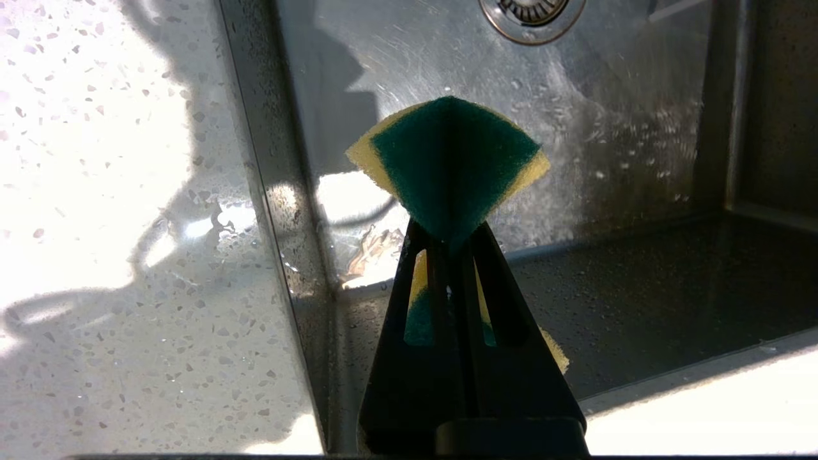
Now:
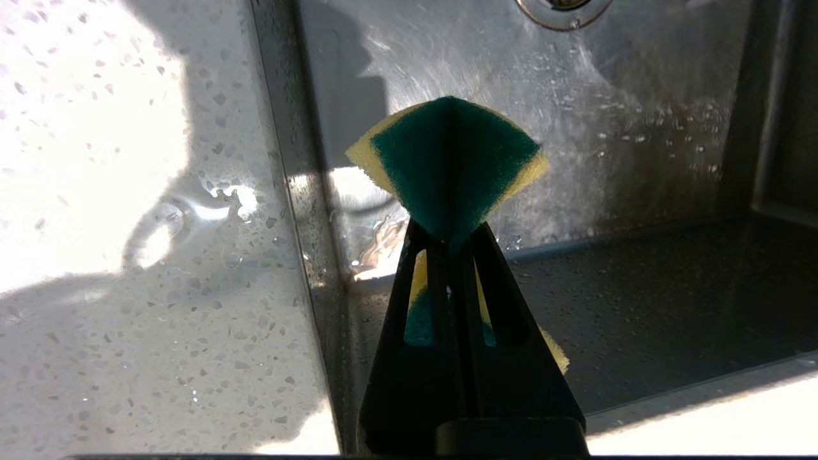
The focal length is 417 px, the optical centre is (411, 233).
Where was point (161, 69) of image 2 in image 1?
[146, 91]
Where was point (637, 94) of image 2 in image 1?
[608, 104]
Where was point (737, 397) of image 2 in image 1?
[703, 384]
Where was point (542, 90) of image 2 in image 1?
[517, 102]
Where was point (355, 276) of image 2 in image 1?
[343, 284]
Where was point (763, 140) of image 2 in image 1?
[731, 143]
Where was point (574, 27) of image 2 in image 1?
[543, 41]
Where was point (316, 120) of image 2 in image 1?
[300, 136]
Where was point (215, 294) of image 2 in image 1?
[199, 293]
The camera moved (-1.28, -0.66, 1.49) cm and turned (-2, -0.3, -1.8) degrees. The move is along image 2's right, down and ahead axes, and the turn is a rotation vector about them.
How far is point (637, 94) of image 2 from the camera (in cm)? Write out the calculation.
Same point in image 1: (608, 104)
Lens distortion: small
Corrected for the turn = (608, 104) rotated by (2, 0.3, 1.8) degrees = (617, 94)
Parallax in x = 617 - 637 = -20 px
Pixels from centre = 617 - 411 = 206 px
Depth = (focal length * move right - pixels from centre * move ahead) / parallax = (417 * (-1.28) - 206 * 1.49) / (-20) = (-533.76 - 306.94) / (-20) = -840.7 / (-20) = 42.0 cm
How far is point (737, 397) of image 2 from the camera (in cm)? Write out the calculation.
Same point in image 1: (703, 384)
Lens distortion: small
Corrected for the turn = (703, 384) rotated by (2, 0.3, 1.8) degrees = (698, 377)
Parallax in x = 698 - 737 = -39 px
Pixels from centre = 698 - 411 = 287 px
Depth = (focal length * move right - pixels from centre * move ahead) / parallax = (417 * (-1.28) - 287 * 1.49) / (-39) = (-533.76 - 427.63) / (-39) = -961.39 / (-39) = 24.7 cm
